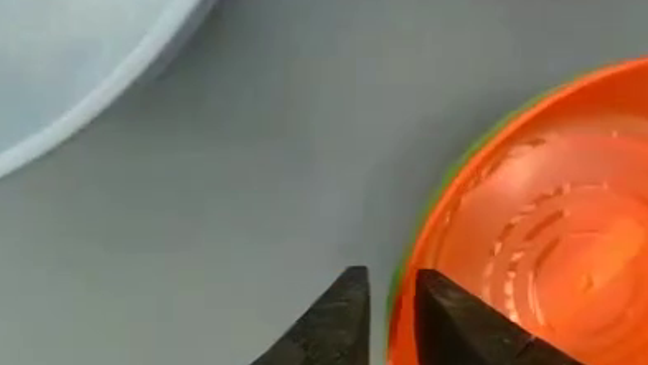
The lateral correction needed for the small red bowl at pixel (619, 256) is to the right.
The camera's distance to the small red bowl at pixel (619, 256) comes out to 13.7 cm.
